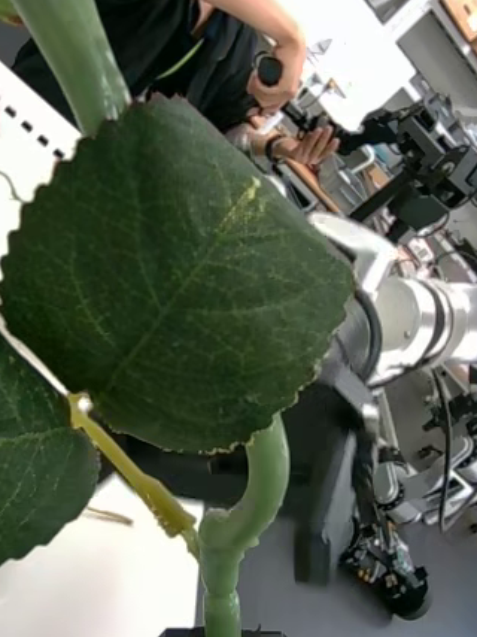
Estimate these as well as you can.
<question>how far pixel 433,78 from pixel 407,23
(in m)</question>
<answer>0.52 m</answer>
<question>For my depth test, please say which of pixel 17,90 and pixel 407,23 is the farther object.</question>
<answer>pixel 407,23</answer>
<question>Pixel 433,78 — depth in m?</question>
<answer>5.25 m</answer>
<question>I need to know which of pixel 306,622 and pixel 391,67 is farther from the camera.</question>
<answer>pixel 391,67</answer>
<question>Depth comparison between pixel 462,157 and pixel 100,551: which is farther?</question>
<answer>pixel 462,157</answer>
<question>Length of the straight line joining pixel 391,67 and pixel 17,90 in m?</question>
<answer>2.51 m</answer>
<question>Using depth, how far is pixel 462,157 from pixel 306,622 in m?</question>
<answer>1.63 m</answer>
